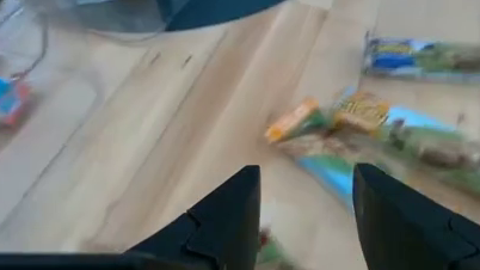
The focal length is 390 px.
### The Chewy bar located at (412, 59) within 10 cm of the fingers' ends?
No

